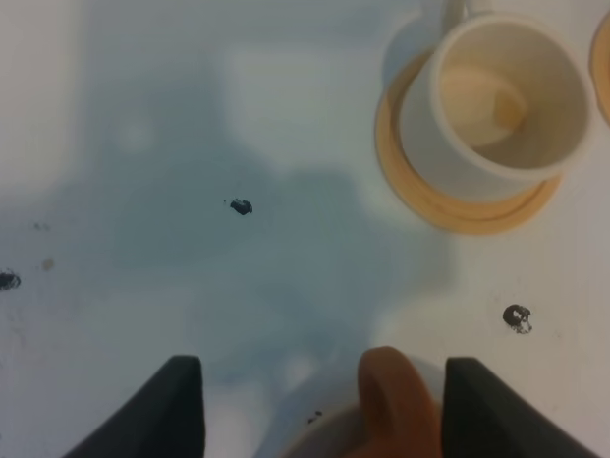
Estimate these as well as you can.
I want to know how far the surface at (17, 184) is from the surface at (25, 77).
Answer: 3.8 cm
what is distance of the surface at (17, 184) to the camera
Answer: 20.3 cm
Depth reading at the surface at (303, 219)?
Answer: 21.6 cm
How far does the surface at (320, 207) sit from the surface at (425, 125)?
Answer: 4.8 cm
What is the distance between the camera and the surface at (320, 207)?
Answer: 21.8 cm
What's the z-distance of the surface at (25, 77) from the camera?
Answer: 21.0 cm
